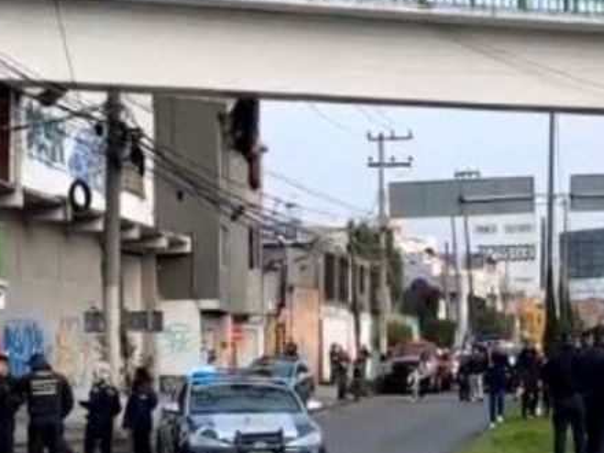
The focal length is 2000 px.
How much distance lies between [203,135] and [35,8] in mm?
39264

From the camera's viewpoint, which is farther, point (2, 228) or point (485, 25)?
point (2, 228)

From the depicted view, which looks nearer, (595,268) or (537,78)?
(537,78)

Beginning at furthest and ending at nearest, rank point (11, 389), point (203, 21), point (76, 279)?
point (76, 279)
point (203, 21)
point (11, 389)

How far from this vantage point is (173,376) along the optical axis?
5232 cm

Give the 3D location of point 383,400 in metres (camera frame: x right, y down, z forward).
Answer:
(2.68, 5.70, 65.57)

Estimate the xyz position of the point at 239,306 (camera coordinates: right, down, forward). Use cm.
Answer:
(-218, 281, 7015)

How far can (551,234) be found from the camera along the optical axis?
53.9 metres

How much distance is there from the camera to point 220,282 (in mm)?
66474

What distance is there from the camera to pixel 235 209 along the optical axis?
6360cm

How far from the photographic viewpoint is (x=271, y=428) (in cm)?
2394

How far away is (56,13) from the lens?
28.0m

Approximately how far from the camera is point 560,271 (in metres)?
56.7

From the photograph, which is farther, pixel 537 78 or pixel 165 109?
pixel 165 109

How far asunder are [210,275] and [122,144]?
94.8ft

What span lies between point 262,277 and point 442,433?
39.1 meters

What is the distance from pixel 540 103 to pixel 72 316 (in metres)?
21.5

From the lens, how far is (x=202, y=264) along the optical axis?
6600cm

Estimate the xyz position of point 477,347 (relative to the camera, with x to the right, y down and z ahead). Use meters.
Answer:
(5.88, 4.09, 67.00)

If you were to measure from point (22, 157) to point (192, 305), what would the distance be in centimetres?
2284

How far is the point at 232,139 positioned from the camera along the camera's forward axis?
7023 centimetres

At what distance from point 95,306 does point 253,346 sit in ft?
81.3

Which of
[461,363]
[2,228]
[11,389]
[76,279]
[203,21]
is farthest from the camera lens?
[461,363]
